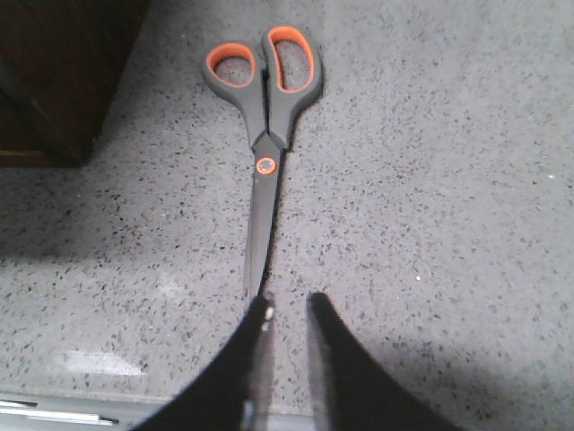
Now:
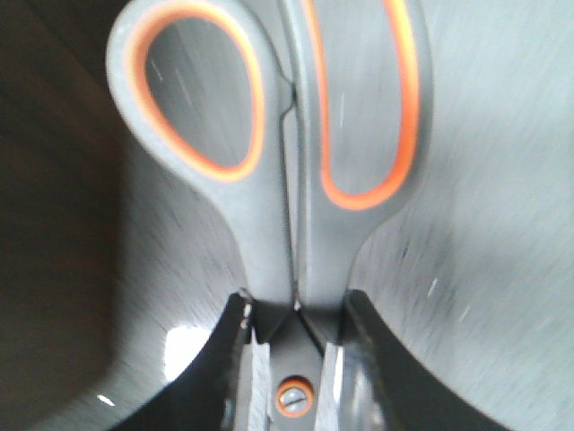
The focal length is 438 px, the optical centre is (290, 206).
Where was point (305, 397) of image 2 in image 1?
moved
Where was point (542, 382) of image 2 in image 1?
[542, 161]
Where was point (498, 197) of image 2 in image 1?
[472, 29]
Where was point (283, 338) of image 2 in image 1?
moved
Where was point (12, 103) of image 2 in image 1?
out of view
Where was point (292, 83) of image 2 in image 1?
moved
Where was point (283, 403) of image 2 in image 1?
moved
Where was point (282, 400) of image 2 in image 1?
moved
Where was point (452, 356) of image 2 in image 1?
[439, 142]
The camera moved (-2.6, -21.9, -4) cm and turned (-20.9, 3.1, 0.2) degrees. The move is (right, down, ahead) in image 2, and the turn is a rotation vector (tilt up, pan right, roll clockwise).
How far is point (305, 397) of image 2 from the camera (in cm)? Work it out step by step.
In image 1: it moved, so can't triangulate
Depth: about 11.9 cm
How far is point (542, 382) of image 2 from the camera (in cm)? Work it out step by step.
In image 1: (542, 161)
Lens distortion: small
Without the rotation = (542, 161) rotated by (20.9, -3.1, -0.2) degrees = (537, -12)
Disparity in y = -12 - 382 = -394 px
Pixels from centre = -12 - 206 = -218 px
Depth = (focal length * move down - pixels from centre * move ahead) / disparity = (438 * (-21.9) - (-218) * (-4)) / (-394) = (-9592.2 - 872) / (-394) = -10464.2 / (-394) = 26.6 cm
